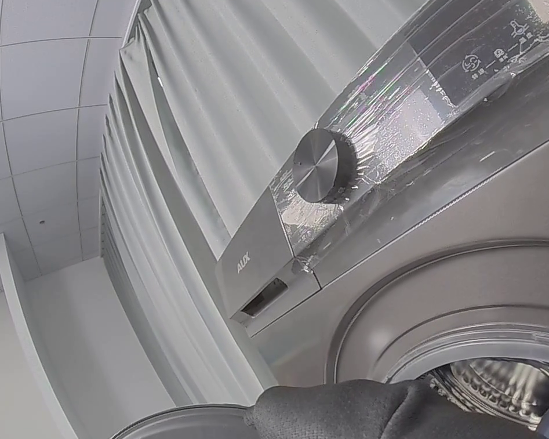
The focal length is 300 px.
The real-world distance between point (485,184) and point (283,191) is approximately 7.4 inches.
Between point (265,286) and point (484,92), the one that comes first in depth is point (484,92).
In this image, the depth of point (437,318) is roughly 8.0 inches.
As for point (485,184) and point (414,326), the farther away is point (414,326).
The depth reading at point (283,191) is 11.9 inches.
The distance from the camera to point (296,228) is 11.2 inches.
